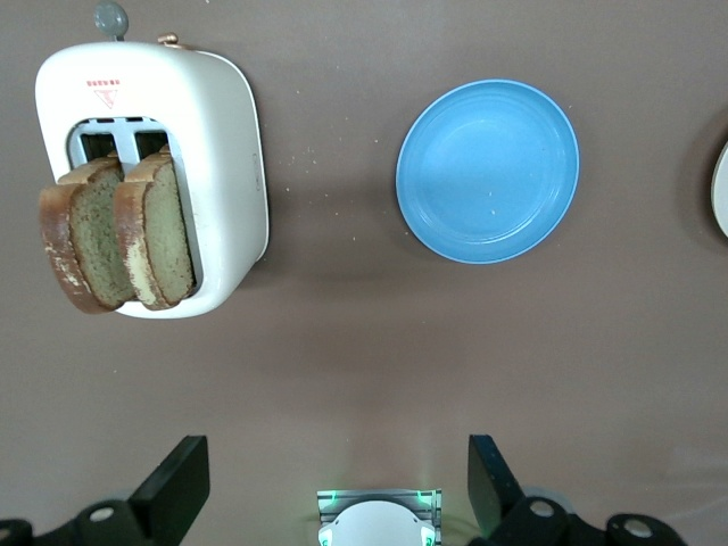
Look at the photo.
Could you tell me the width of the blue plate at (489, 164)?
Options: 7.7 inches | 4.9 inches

7.7 inches

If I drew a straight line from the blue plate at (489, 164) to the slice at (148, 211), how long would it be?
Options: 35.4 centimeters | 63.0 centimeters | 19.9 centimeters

35.4 centimeters

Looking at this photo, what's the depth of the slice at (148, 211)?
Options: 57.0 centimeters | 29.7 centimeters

29.7 centimeters

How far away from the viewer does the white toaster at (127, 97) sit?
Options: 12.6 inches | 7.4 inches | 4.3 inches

12.6 inches

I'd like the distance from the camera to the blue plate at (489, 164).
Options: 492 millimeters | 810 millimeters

492 millimeters

